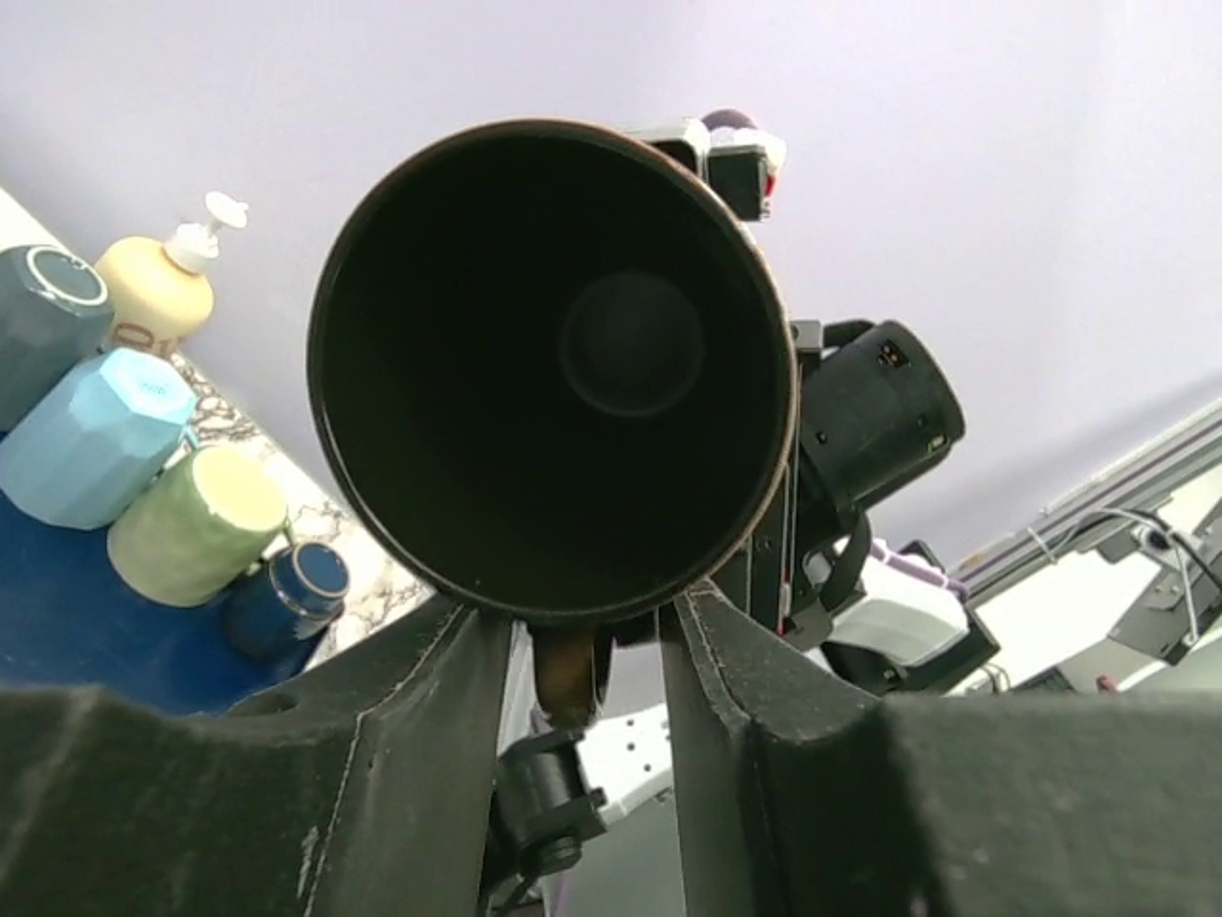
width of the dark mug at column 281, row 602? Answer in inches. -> roughly 2.5 inches
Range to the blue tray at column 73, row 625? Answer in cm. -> roughly 45.9 centimetres
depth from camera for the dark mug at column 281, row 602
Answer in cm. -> roughly 52.7 centimetres
